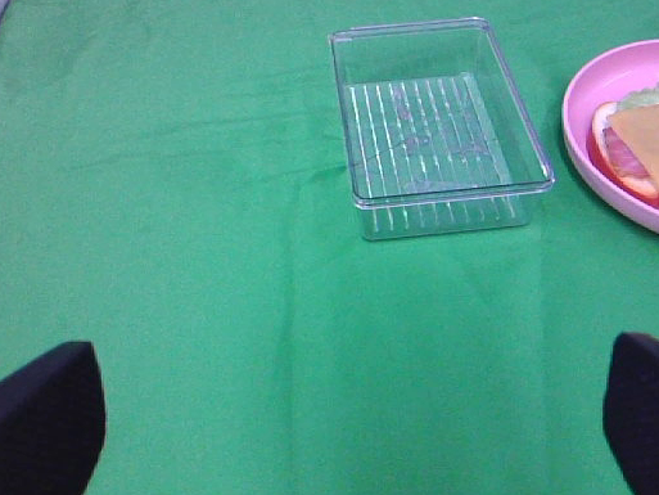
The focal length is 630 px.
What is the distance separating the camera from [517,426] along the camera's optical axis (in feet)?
1.19

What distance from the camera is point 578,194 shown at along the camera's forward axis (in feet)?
1.51

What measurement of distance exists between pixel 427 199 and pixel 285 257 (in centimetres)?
10.6

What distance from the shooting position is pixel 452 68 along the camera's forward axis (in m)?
0.54

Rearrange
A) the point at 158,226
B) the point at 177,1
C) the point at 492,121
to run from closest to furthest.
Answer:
1. the point at 158,226
2. the point at 492,121
3. the point at 177,1

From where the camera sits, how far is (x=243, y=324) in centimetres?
41.1

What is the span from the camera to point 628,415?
113 mm

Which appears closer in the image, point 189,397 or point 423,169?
point 189,397

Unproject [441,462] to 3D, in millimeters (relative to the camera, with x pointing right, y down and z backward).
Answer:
(61, 117, -354)

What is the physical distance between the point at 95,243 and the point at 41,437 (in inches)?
14.80

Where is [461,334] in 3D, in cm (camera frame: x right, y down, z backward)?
(8.3, 5.5, -39.8)

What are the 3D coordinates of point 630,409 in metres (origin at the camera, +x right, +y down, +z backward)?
(0.053, 0.028, -0.112)

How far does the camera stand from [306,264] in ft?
1.43

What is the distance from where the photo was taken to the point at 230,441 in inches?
14.45

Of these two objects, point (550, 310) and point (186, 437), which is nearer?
point (186, 437)

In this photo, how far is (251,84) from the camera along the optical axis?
553 mm

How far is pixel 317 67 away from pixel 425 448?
346 mm

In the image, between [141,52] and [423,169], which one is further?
[141,52]

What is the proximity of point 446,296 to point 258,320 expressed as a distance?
0.403ft

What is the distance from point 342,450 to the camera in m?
0.36

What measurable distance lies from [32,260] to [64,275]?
29 mm

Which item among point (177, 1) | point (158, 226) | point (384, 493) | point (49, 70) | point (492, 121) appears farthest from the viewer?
point (177, 1)

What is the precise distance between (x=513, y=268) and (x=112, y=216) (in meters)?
0.29
